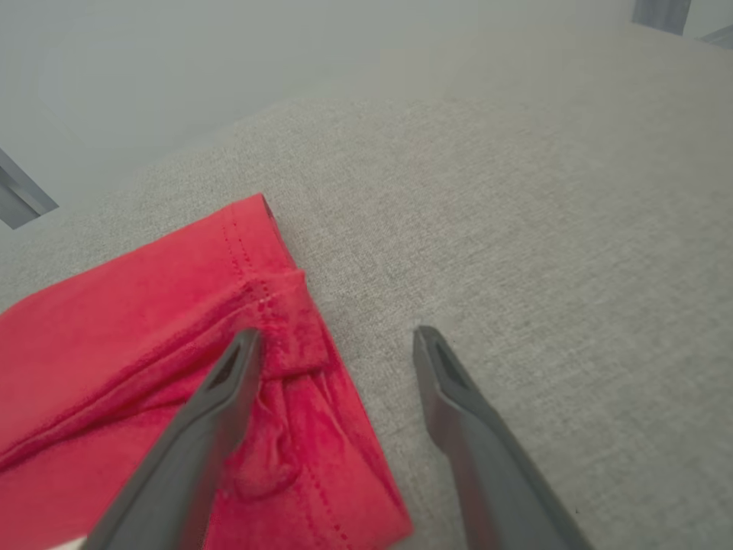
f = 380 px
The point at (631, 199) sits 5.2 in from the camera.
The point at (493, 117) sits 7.2 in from the camera.
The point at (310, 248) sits 5.8 in from the camera.
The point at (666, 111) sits 6.3 in from the camera.
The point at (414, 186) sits 6.3 in from the camera.
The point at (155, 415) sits 3.8 in from the camera.
